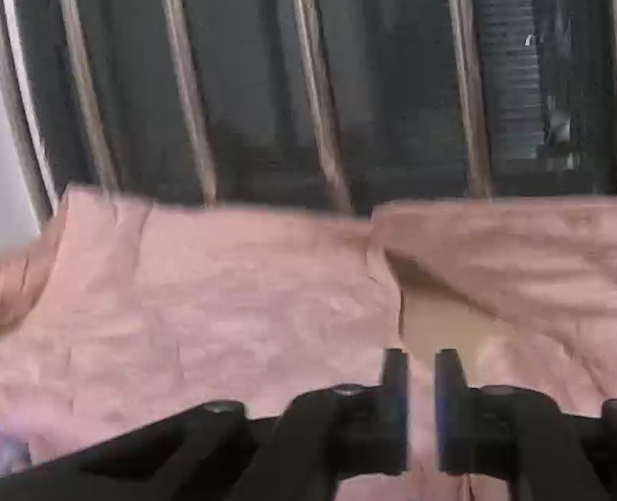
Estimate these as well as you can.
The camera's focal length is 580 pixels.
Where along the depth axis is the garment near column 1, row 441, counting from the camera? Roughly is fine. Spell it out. fourteen inches
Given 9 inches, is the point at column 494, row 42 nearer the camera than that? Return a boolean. false
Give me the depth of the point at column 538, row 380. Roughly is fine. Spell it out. eleven inches
